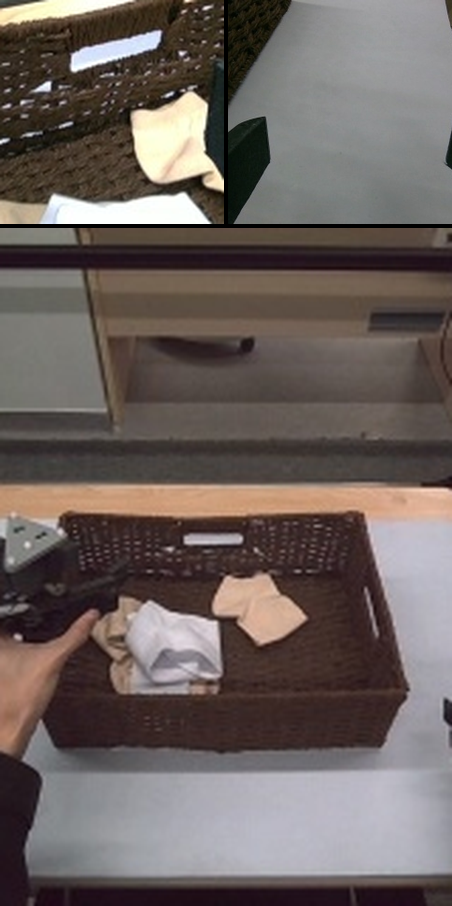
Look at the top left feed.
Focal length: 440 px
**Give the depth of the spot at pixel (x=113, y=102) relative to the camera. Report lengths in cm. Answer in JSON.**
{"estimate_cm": 35}

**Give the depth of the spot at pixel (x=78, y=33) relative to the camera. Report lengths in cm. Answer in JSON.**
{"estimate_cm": 29}

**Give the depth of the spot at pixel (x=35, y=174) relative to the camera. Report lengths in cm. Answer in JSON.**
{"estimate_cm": 32}

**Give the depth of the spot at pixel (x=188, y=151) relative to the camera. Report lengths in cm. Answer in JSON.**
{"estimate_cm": 34}

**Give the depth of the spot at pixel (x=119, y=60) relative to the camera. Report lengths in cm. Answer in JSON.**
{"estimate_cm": 33}

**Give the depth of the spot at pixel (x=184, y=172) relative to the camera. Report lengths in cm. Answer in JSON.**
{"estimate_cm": 33}

